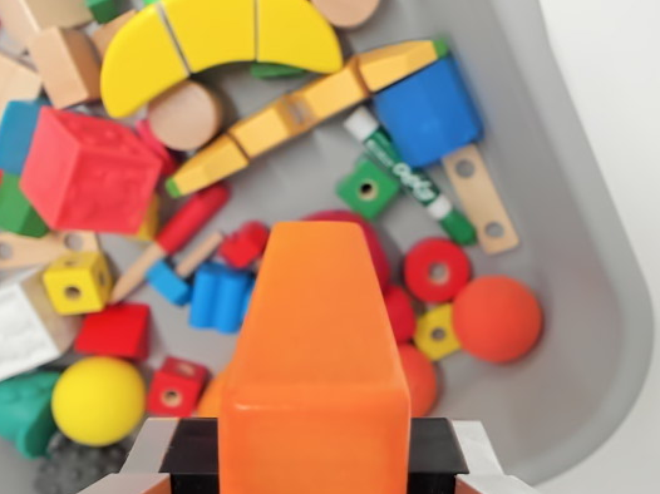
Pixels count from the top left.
- How far into the scene is the point at 277,6, counting from the camera? [centimetres] Roughly is fine. Just the number.
= 36
- Compute the depth difference, the point at 331,169 minus the point at 610,385. [centimetres] Roughly is fine. Just the number.
= 8
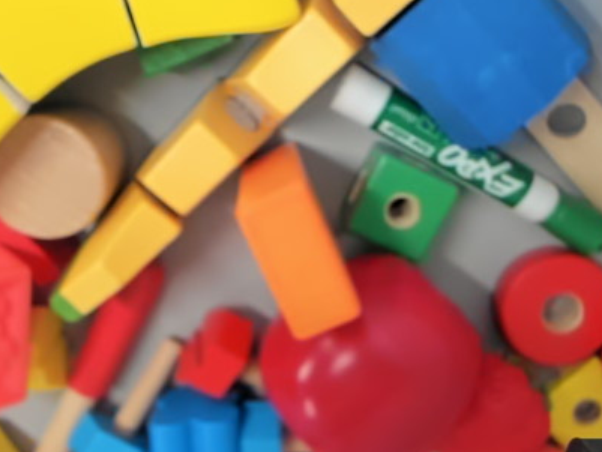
- How far into the scene is the point at 413,386, counting from the camera? [centimetres] Roughly is fine. Just the number.
= 25
- Compute the depth difference, the point at 8,446 minus the point at 101,123. [centimetres] Roughly is fine. Just the number.
= 4
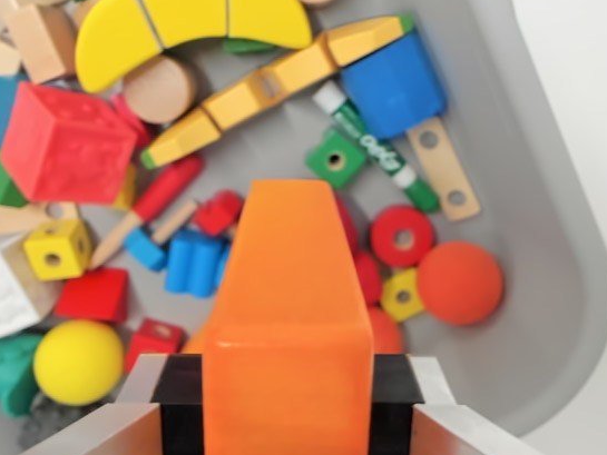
- How far into the scene is the point at 575,350, counting from the camera? [centimetres] Roughly is fine. Just the number.
= 34
- Compute the depth difference, the point at 599,372 minus the point at 573,169. [centimetres] Roughly is fine. Just the number.
= 17
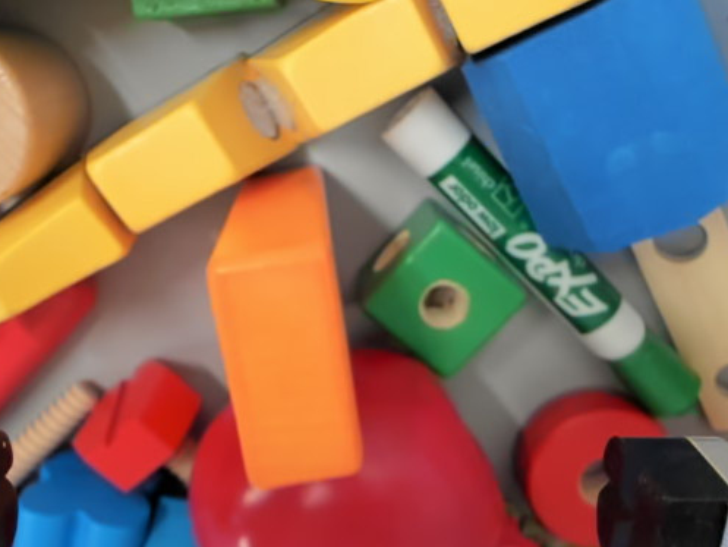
- How far into the scene is the point at 577,22, counting from the camera? [centimetres] Roughly is fine. Just the number.
= 16
- Compute the depth difference, the point at 573,524 minus the point at 276,242. [centimetres] Roughly is fine. Just the number.
= 10
